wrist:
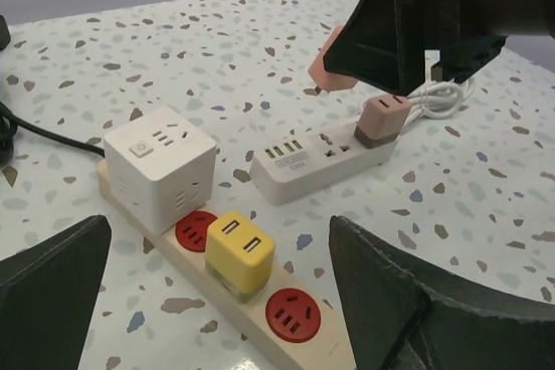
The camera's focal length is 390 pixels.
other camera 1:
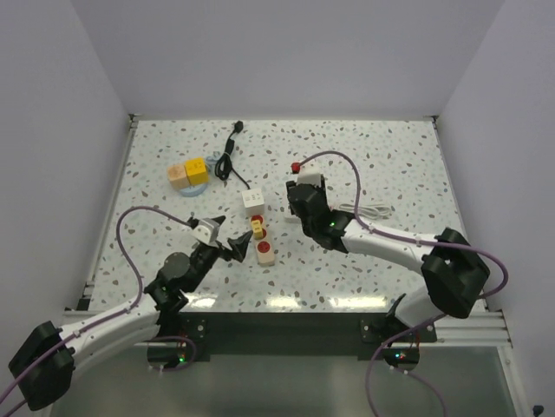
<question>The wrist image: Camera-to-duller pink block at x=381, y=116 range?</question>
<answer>Depth: 35 cm.</answer>
